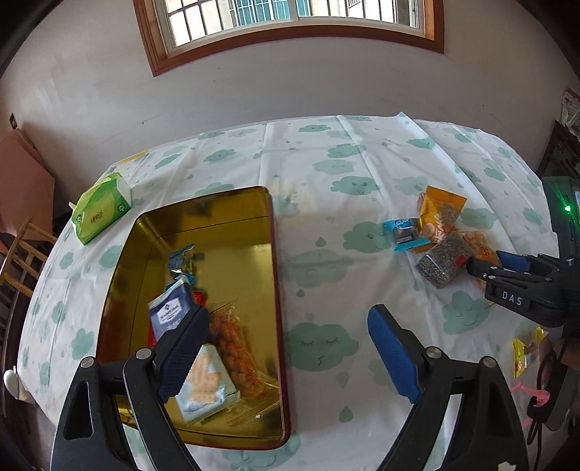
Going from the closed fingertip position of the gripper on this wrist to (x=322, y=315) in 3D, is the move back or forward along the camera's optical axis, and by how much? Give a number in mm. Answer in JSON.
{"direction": "forward", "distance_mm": 61}

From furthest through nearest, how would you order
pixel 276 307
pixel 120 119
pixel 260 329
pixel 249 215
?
pixel 120 119, pixel 249 215, pixel 260 329, pixel 276 307

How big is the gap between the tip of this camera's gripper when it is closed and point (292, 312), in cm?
7.1

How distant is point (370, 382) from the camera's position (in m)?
0.149

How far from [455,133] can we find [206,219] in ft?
1.972

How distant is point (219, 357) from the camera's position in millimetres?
150

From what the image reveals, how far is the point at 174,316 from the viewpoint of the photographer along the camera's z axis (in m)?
0.165

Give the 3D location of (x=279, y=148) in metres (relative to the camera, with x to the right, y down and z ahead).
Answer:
(-0.016, -0.177, 0.379)

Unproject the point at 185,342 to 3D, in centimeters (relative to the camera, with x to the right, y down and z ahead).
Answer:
(-4.3, 4.0, 8.1)

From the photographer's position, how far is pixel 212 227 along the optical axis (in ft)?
0.898

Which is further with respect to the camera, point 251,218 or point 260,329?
point 251,218

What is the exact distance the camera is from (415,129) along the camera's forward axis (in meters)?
0.389

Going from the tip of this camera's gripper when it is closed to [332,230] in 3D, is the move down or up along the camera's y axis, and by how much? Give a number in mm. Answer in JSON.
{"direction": "up", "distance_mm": 52}

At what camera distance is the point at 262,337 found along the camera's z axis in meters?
0.185

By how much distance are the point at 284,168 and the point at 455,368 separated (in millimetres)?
333

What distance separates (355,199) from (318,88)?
0.962 meters

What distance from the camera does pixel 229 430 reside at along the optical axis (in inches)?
5.21

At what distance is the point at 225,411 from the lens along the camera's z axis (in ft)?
0.450

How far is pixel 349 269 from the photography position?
21.7cm

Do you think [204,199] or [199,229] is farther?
[199,229]

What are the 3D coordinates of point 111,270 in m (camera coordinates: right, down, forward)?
(-0.264, 0.036, 0.256)

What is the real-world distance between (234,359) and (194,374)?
1.34 inches

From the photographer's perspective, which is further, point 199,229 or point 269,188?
point 269,188

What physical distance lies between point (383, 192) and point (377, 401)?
0.250 metres

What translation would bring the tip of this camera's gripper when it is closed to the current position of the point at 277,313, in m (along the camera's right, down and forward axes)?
(-0.007, 0.011, 0.019)

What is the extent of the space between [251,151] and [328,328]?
1.104ft

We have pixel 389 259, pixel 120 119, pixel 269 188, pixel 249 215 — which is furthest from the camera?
pixel 120 119
